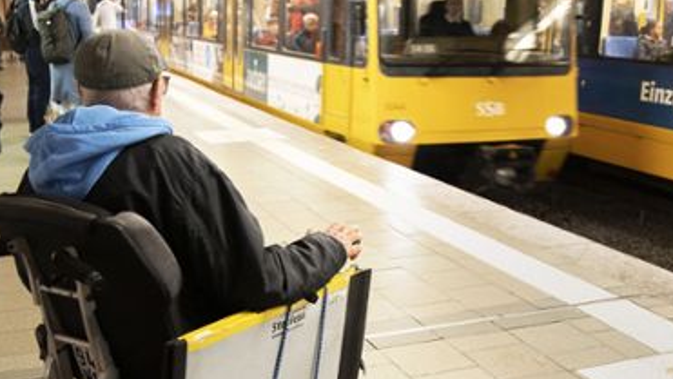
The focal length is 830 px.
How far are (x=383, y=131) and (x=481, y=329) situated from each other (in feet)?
11.5

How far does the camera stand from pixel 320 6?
28.2 feet

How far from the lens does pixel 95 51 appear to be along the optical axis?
221cm

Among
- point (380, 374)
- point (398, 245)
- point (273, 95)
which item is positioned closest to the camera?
point (380, 374)

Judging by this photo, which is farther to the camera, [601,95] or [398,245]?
[601,95]

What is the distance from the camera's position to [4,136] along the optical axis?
10.5m

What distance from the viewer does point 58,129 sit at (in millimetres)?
2057

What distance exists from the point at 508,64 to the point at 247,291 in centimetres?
620

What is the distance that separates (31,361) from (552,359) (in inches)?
96.3

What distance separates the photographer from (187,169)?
2044 millimetres

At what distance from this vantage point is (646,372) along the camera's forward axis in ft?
12.4

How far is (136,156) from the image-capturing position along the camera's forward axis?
2.03m

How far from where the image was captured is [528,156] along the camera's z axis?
8.07 metres

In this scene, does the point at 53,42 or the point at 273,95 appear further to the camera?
the point at 273,95

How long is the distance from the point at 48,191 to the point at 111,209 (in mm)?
187

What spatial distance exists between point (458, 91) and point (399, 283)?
10.4 feet

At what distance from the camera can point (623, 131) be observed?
9201 mm

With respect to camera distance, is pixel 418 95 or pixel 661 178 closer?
pixel 418 95

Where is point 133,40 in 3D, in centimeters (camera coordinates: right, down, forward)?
(-55, -40, 225)

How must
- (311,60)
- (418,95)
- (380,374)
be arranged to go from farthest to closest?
(311,60), (418,95), (380,374)

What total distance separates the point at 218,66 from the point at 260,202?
697 centimetres

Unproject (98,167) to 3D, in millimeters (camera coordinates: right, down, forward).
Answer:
(-575, -52, 2015)

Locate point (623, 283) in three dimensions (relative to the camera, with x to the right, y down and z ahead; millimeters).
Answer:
(1703, 561, 4899)
